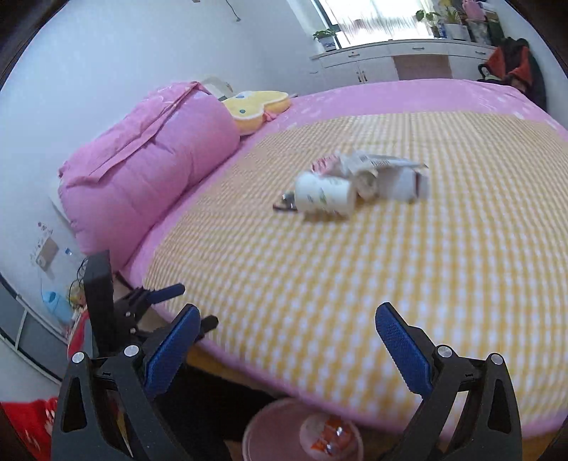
What's the distance from my viewpoint to the spot at pixel (x=423, y=278) in centimeters? No need to be exact.

Approximately 21 cm.

What's the distance from my viewpoint to the spot at pixel (x=118, y=365) in centimeters? No need to be exact.

Approximately 5 cm.

What's the distance from my viewpoint to the spot at pixel (x=311, y=70) in centimeters? No need to be exact.

Approximately 186 cm.

